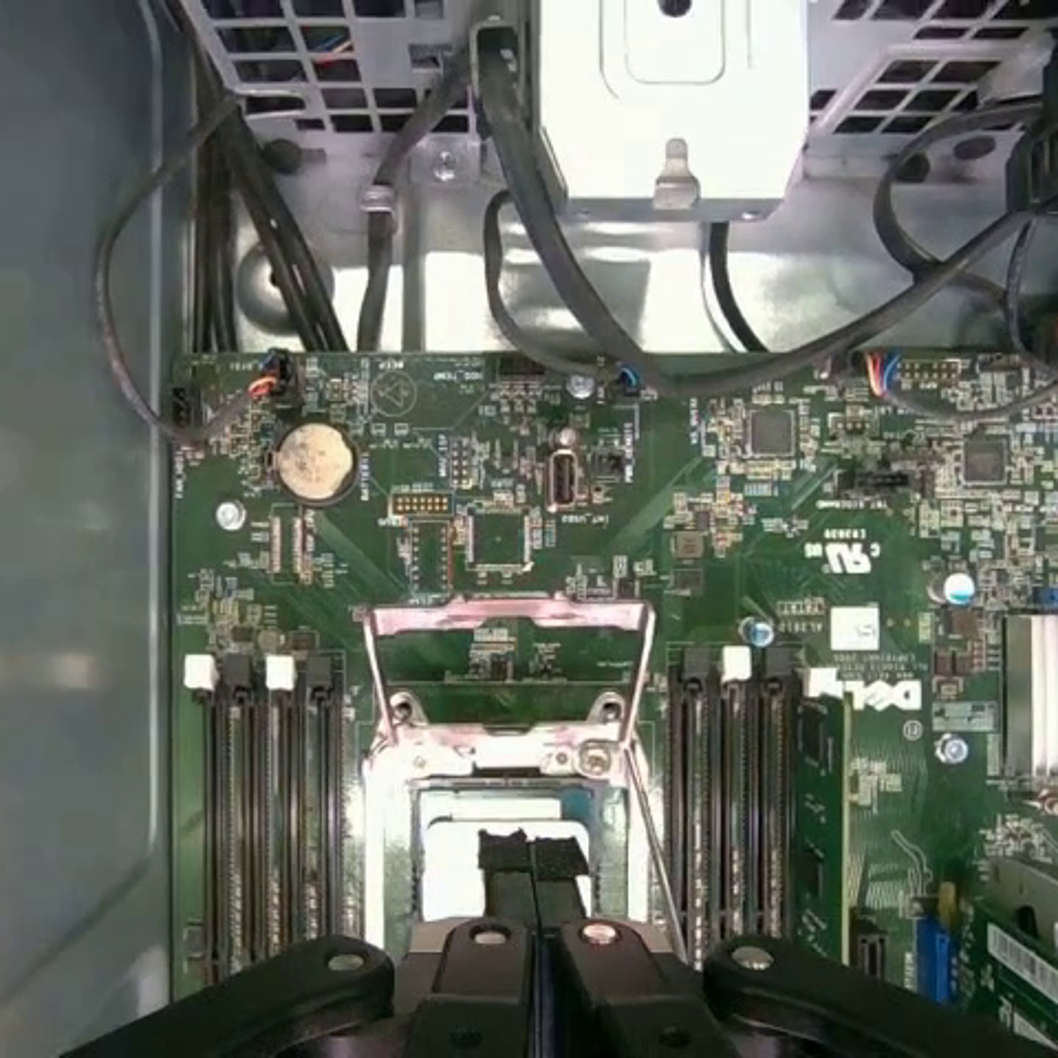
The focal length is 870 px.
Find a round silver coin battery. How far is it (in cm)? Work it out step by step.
Pixel: (307, 459)
Edges: (288, 489), (343, 434)
Apparent span = sqrt((343 - 288)^2 + (489 - 434)^2) = 78 px
Physical span: about 2.0 cm
Distance = focal length * physical span / apparent span = 870 * 2.0 / 78 = 22.3 cm
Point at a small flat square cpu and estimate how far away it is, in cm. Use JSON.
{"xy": [444, 878], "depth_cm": 22.8}
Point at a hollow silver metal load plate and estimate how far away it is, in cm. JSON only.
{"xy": [494, 616], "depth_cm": 23.6}
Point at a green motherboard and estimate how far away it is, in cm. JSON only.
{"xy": [702, 532], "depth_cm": 23.7}
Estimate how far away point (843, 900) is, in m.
0.203
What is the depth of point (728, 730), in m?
0.234
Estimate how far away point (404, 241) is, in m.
0.253
